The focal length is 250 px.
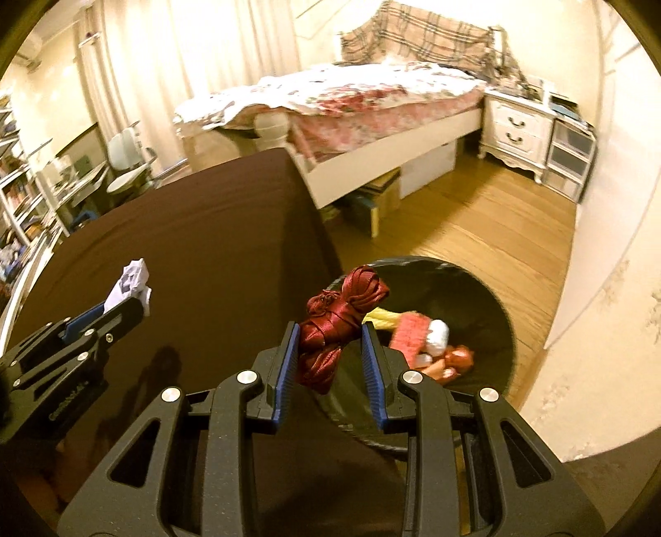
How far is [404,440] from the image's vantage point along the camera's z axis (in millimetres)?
211

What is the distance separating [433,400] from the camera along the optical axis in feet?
0.210

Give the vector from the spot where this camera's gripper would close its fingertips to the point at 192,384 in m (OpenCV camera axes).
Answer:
(-0.097, 0.044, 0.014)

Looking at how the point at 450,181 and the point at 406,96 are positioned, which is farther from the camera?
the point at 450,181

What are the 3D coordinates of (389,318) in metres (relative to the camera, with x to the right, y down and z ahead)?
(0.083, 0.073, 0.351)

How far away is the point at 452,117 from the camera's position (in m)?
1.127

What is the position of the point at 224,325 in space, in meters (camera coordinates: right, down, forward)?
(-0.080, 0.044, 0.174)

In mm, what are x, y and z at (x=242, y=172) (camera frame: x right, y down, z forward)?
(-142, -150, 370)

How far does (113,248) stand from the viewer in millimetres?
303

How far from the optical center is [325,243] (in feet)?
1.768

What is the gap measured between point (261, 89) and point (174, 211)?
37.23 inches

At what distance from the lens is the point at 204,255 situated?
237 millimetres

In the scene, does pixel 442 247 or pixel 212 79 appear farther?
pixel 212 79

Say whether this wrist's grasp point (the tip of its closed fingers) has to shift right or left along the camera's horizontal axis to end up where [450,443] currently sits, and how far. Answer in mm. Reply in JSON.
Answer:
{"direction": "right", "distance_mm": 29}

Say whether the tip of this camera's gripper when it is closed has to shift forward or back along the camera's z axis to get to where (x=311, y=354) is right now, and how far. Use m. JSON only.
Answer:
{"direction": "back", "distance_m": 0.020}

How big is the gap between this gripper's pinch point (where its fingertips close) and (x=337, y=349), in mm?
20

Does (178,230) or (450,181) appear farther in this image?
(450,181)

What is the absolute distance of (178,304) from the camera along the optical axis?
0.196m

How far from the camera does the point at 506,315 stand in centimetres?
26.5

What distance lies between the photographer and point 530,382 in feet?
1.764

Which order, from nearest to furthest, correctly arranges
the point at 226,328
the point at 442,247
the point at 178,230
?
the point at 226,328, the point at 178,230, the point at 442,247

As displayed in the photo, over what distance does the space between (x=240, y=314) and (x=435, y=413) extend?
0.508 feet

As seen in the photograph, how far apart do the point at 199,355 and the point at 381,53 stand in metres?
2.777

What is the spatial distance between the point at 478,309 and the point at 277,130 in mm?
601

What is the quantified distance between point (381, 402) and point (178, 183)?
0.516m

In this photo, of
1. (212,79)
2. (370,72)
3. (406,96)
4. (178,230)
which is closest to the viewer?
(178,230)

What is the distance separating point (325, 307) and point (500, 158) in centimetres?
196.4
